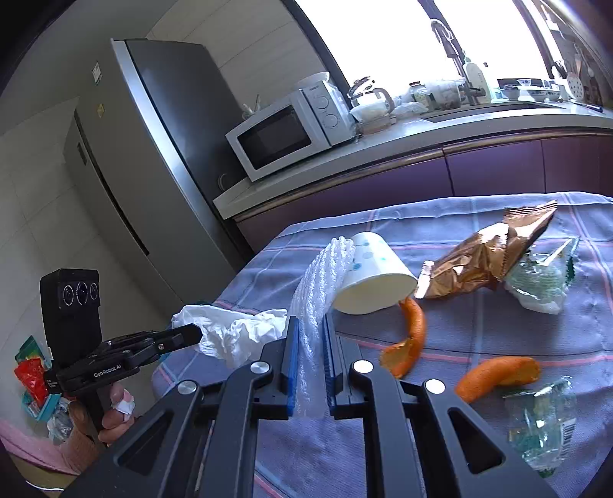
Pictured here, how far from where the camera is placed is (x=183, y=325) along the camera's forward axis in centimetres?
18.8

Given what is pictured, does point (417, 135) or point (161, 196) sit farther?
point (161, 196)

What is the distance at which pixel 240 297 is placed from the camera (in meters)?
0.38

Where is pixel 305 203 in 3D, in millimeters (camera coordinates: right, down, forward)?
(-9, -187, 700)

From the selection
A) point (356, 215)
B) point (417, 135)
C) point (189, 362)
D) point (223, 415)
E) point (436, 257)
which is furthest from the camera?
point (417, 135)

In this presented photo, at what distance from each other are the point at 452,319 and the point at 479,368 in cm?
6.7

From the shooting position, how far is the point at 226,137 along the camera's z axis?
32.49 inches

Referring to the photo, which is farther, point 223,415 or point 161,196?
point 161,196

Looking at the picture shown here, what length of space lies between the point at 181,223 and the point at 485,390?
36.27 inches

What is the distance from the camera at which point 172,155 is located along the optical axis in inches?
25.67

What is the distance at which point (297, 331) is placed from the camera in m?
0.10

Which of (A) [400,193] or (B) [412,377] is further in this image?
(A) [400,193]

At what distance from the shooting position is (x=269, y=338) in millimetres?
165

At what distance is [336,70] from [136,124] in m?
0.96

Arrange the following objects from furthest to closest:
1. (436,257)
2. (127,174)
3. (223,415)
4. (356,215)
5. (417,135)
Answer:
1. (127,174)
2. (417,135)
3. (356,215)
4. (436,257)
5. (223,415)

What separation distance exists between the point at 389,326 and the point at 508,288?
0.12 meters

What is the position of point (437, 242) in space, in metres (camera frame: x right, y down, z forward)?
(0.164, -0.029, 0.268)

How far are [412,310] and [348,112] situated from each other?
866mm

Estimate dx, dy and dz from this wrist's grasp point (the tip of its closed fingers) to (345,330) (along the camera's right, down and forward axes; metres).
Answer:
(0.036, 0.030, 0.103)

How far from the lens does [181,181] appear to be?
68.4 cm

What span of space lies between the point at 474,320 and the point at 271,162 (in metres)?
0.87

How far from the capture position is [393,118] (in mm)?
791

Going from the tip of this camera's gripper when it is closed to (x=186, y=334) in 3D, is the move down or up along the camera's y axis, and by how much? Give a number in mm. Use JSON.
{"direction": "down", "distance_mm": 24}

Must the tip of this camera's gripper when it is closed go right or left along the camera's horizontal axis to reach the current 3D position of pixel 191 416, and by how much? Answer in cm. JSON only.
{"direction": "left", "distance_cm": 3.6}

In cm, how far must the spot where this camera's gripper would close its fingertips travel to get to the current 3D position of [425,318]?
12.8

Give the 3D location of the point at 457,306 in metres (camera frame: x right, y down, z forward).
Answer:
(0.140, 0.039, 0.187)

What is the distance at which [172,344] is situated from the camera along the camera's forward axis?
170mm
